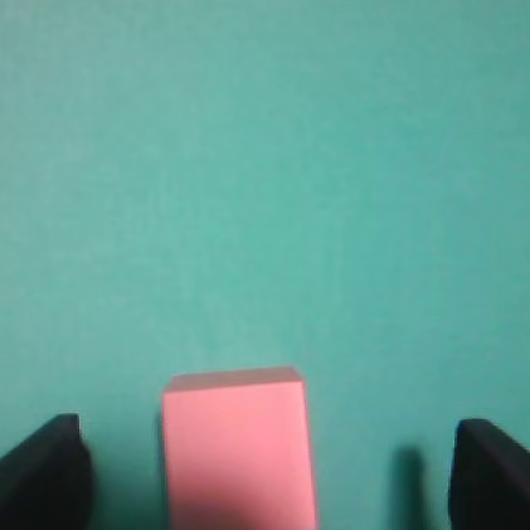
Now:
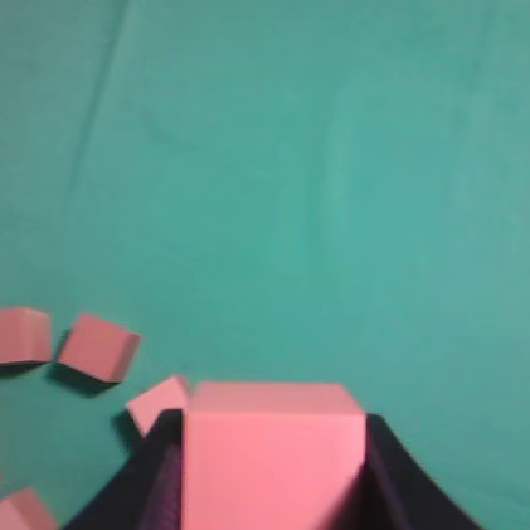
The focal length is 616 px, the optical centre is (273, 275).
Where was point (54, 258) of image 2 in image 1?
out of view
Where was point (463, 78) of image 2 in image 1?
out of view
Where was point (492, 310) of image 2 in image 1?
[25, 403]
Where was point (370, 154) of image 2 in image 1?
out of view
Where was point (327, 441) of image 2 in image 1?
moved
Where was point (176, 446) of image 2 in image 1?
on the gripper
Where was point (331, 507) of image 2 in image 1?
moved
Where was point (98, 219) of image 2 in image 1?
out of view
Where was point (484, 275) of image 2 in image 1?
out of view
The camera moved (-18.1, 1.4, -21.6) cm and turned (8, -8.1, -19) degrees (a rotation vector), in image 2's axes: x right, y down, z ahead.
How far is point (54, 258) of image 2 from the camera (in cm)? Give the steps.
Match in image 1: out of view, so can't triangulate
Depth ≈ 39.3 cm
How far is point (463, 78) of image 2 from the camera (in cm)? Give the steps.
Match in image 1: out of view, so can't triangulate
Depth ≈ 40.0 cm
